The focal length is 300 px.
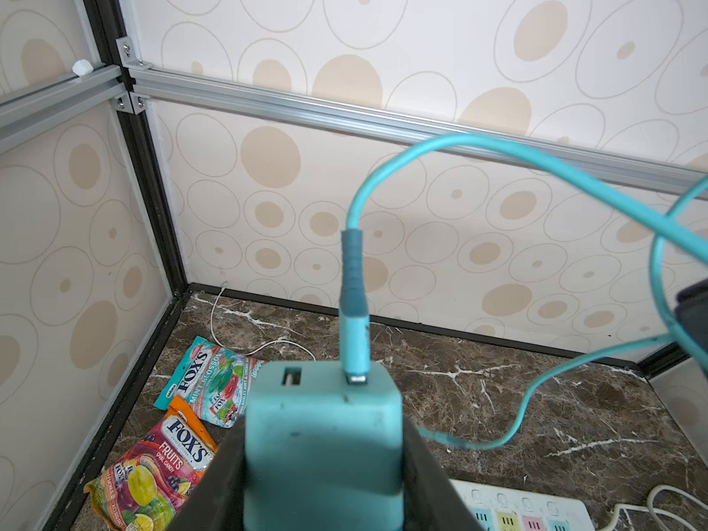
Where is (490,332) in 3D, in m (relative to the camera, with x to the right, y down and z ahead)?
(0.342, 0.161, 0.801)

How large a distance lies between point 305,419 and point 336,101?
45.6 cm

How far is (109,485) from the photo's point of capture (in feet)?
1.256

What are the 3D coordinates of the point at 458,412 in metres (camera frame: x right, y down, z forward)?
(0.204, 0.273, 0.618)

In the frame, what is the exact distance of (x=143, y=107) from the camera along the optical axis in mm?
430

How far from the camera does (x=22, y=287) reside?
31.2cm

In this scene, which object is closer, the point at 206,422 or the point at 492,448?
the point at 206,422

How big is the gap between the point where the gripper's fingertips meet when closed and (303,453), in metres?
0.024

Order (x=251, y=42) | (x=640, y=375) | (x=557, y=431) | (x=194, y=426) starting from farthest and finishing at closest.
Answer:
(x=640, y=375) > (x=557, y=431) > (x=194, y=426) > (x=251, y=42)

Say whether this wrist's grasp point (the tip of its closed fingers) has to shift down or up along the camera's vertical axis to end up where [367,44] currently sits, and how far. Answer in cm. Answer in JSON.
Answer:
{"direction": "up", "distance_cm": 32.7}

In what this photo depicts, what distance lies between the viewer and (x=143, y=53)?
39.7cm

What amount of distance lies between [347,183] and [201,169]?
268mm

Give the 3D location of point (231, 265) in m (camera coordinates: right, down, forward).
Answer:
(-0.289, 0.001, 0.668)

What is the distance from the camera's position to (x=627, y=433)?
26.66 inches

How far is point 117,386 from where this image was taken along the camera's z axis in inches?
20.65

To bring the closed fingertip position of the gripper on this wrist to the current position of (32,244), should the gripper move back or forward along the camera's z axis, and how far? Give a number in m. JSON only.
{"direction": "forward", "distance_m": 0.224}

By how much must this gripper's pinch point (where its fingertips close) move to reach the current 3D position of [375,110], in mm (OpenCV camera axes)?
(40, -263, 347)

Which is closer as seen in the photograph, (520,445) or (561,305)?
(520,445)

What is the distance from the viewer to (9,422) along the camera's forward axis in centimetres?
31.7

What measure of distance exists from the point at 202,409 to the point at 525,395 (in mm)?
637

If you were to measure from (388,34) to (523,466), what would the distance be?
0.699 meters

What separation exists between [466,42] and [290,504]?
490mm

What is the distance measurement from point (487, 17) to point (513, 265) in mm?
430

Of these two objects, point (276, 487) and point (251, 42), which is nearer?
point (276, 487)

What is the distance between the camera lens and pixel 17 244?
29.8cm

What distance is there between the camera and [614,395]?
73.7 cm

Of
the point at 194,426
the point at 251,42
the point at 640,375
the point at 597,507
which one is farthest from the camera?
the point at 640,375
